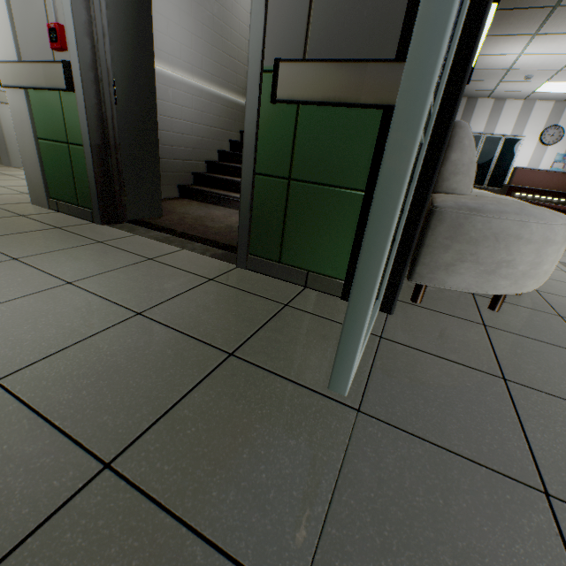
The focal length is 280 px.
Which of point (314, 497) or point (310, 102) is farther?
point (310, 102)

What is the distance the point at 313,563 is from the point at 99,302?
1282 mm

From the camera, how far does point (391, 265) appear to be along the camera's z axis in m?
1.44

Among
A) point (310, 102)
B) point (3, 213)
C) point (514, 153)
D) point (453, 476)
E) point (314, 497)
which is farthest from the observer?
point (514, 153)

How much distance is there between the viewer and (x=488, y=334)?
4.88 feet

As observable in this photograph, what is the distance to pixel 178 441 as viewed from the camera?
2.46 ft

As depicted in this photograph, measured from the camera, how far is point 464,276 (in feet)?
5.16

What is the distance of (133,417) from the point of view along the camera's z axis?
80 cm

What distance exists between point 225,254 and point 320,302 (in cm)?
90

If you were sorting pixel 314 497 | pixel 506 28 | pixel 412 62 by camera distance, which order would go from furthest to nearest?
pixel 506 28, pixel 314 497, pixel 412 62

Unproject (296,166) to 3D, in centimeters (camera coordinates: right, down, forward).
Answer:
(8, -64, 156)

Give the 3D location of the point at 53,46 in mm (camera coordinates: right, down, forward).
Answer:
(-1616, -1666, 1993)

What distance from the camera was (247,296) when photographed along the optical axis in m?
1.55

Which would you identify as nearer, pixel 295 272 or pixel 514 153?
pixel 295 272

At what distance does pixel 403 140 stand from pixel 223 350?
0.91m

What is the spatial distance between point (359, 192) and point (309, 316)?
69cm

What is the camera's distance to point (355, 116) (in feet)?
4.46

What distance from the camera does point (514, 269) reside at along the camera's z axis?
155 centimetres

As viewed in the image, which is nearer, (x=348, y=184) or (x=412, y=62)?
(x=412, y=62)

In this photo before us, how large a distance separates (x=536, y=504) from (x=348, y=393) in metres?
0.52

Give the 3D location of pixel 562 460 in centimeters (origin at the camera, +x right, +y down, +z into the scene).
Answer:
(83, 53, 84)

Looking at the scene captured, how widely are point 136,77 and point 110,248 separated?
4.88ft

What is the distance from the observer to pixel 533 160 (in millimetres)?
9344
